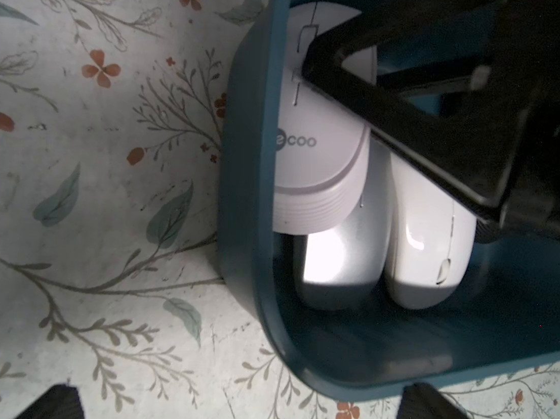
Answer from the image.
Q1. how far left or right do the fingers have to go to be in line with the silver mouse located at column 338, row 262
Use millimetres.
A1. 51 millimetres to the right

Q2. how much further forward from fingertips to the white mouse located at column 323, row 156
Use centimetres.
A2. roughly 6.1 centimetres

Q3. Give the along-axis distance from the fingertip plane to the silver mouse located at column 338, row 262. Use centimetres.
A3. roughly 7.5 centimetres

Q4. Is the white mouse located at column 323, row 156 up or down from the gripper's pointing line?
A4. up

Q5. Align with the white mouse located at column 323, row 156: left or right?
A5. right

